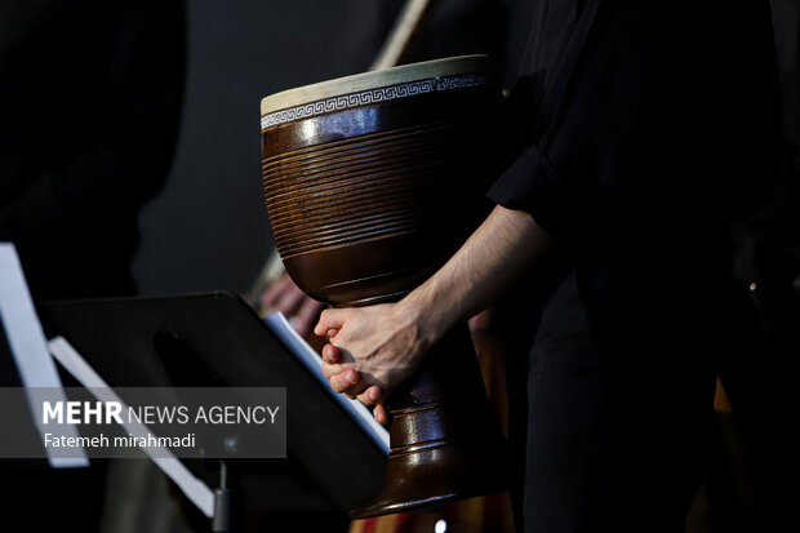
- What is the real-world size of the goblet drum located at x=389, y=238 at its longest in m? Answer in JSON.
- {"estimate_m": 0.41}
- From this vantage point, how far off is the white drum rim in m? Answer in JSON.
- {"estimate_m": 1.50}
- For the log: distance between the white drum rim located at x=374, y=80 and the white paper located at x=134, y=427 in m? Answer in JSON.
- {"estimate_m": 0.61}
